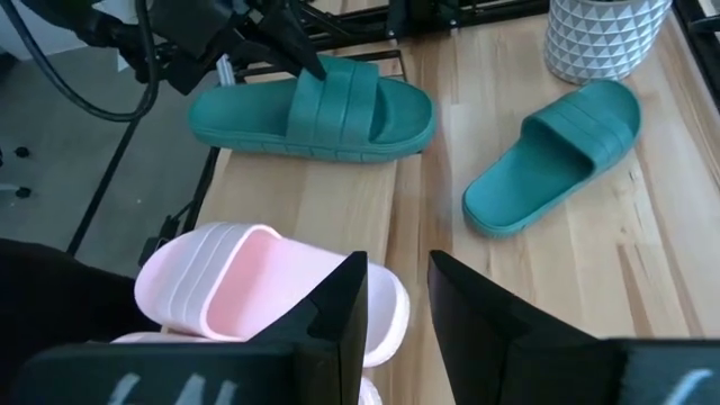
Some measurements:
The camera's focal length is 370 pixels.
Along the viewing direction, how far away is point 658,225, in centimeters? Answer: approximately 41.1 cm
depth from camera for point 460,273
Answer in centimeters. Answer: approximately 8.8 cm
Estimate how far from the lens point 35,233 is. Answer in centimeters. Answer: approximately 205.6 cm
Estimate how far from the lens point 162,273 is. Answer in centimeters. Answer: approximately 30.2 cm
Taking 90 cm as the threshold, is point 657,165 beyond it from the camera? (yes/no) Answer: no
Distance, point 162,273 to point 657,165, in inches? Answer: approximately 21.9 in
